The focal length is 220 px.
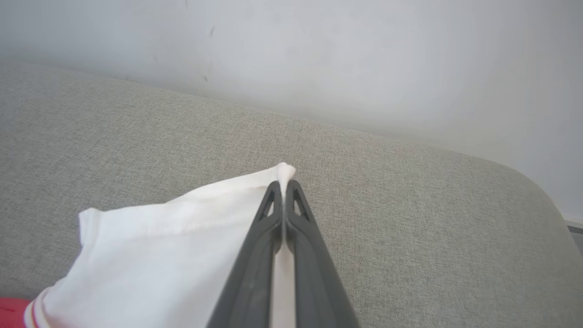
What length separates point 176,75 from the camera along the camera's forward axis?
41.9 cm

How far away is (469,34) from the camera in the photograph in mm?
284

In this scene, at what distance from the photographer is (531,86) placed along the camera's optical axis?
31.7cm

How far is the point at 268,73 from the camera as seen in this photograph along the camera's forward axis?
1.259 ft

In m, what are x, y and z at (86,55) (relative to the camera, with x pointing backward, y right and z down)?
(-0.416, -0.399, -0.243)

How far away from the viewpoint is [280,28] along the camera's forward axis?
0.32m

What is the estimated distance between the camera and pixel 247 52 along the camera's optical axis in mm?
361

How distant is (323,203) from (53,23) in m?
0.57

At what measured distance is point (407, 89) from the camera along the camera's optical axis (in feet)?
1.18

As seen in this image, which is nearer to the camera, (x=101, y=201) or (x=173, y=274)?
(x=173, y=274)

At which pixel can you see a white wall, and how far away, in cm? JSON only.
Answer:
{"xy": [364, 54], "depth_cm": 33.1}

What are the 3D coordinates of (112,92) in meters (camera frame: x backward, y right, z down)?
(-0.255, -0.209, -0.103)

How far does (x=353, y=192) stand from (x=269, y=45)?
0.28 metres

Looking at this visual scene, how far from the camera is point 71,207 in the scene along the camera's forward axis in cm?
16.9

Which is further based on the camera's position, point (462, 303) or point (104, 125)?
point (104, 125)

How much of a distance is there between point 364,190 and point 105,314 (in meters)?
0.20

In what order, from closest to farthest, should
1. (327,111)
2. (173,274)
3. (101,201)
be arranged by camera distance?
(173,274) < (101,201) < (327,111)

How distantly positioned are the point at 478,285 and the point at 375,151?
0.14 metres
